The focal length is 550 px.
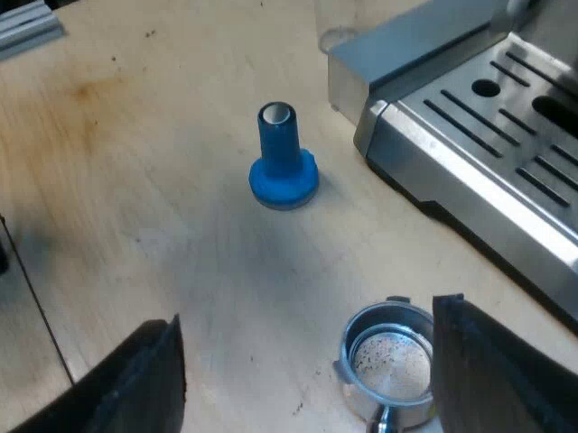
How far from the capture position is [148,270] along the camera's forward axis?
37.2 cm

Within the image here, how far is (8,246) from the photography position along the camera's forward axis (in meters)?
0.390

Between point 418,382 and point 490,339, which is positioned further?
point 418,382

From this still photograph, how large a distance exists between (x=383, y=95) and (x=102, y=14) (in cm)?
33.4

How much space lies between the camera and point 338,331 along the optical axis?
33.7cm

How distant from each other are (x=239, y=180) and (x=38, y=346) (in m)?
0.176

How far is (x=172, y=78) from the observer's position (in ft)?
1.623

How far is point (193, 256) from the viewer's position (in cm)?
37.7

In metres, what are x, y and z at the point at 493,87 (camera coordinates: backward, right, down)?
(-0.381, 0.135, -0.095)

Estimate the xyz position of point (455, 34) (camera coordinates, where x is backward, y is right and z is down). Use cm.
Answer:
(-42.4, 12.1, -14.6)

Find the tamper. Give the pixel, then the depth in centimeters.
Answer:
(284, 162), 37.7 centimeters

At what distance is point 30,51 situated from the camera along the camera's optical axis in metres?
0.530

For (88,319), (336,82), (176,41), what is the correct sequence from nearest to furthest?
(88,319), (336,82), (176,41)

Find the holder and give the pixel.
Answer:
(389, 362)

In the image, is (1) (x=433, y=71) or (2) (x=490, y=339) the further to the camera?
(1) (x=433, y=71)

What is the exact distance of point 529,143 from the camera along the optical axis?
13.57 inches

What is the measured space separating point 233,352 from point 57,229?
0.165 meters

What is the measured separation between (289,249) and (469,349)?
0.910 ft

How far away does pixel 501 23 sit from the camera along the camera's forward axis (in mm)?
408
